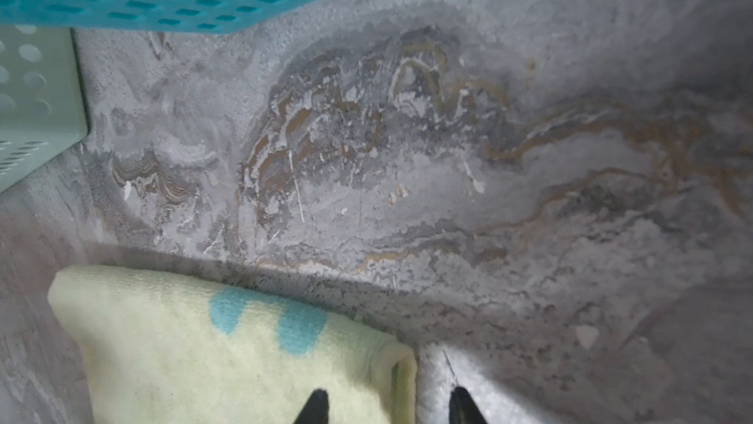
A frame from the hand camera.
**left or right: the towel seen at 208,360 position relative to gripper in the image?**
Left

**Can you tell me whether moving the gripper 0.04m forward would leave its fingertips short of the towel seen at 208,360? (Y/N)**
Y

